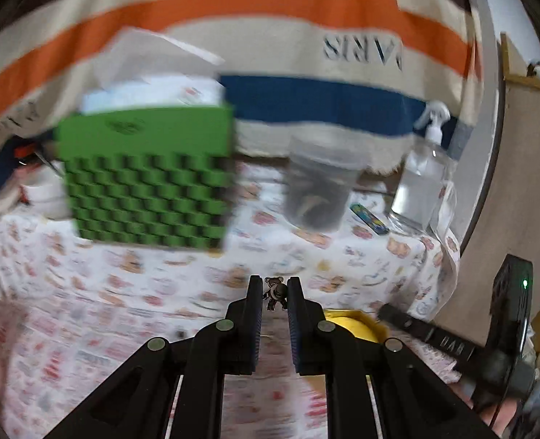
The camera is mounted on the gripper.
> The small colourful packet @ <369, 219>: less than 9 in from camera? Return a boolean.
False
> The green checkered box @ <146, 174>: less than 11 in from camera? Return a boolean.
True
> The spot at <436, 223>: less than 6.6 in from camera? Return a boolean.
False
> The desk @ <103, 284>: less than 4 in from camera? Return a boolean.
False
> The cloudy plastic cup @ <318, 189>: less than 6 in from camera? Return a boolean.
False
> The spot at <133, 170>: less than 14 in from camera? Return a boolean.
True
